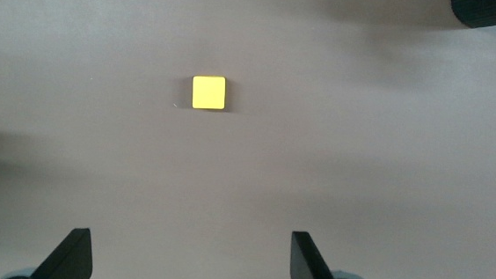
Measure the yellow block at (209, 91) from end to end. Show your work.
Physical span ≈ 5.0 cm
Opposite edges: (209, 76), (209, 108)
Span in pixels = 108 − 76 = 32 px
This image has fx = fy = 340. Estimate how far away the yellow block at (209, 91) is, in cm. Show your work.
Distance = focal length × physical span ÷ span in pixels = 340 × 5.0 ÷ 32 = 53.1 cm
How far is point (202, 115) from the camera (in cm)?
58.5
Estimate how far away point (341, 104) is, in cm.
57.8
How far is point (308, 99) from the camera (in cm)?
57.8
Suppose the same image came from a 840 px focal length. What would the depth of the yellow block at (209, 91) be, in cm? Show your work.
Distance = focal length × physical span ÷ span in pixels = 840 × 5.0 ÷ 32 = 131.2 cm
